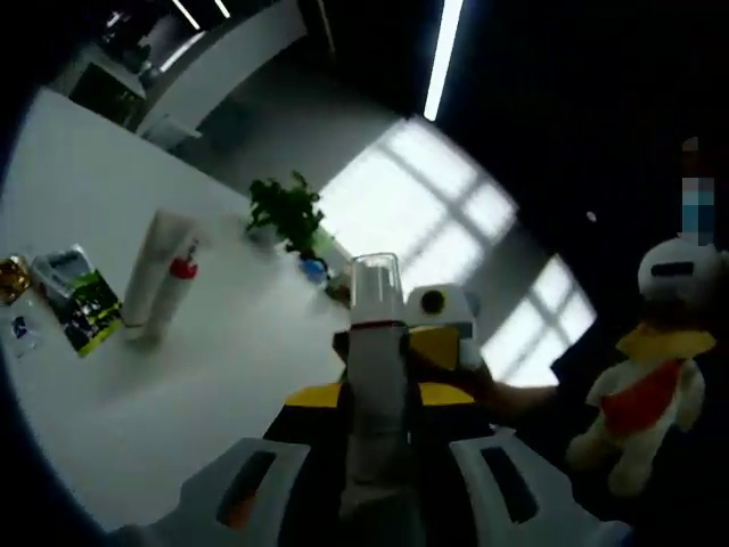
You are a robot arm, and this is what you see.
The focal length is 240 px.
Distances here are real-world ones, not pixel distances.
The distance separating point column 248, row 161 and point column 414, row 131 is roughly 6.7ft.
The depth of point column 373, row 233 is 8.2ft.
Point column 247, row 239 has a depth from the camera of 3.0ft.
